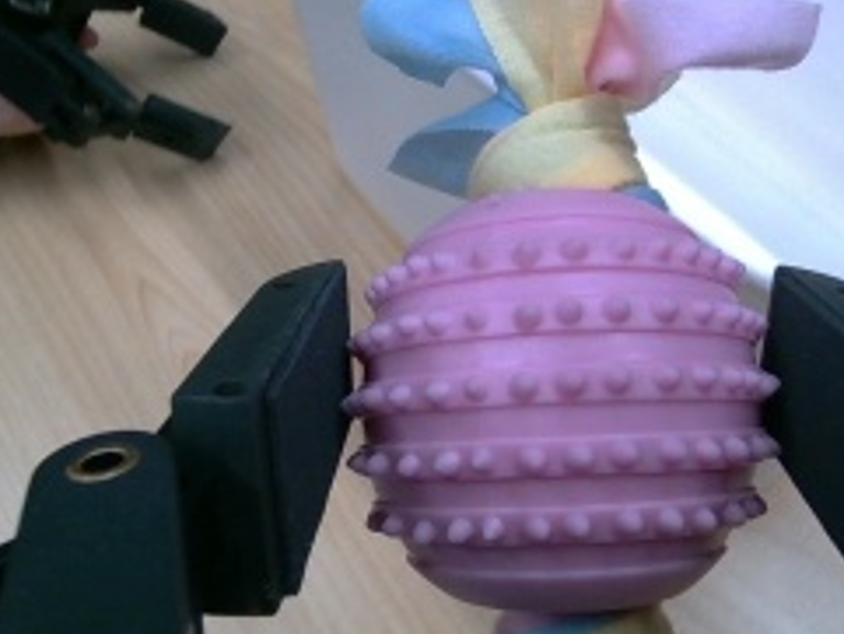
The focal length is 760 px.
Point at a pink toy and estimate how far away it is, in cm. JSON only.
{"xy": [555, 401], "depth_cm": 7.5}
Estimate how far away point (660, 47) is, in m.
0.10
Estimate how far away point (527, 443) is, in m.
0.07
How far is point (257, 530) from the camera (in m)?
0.07
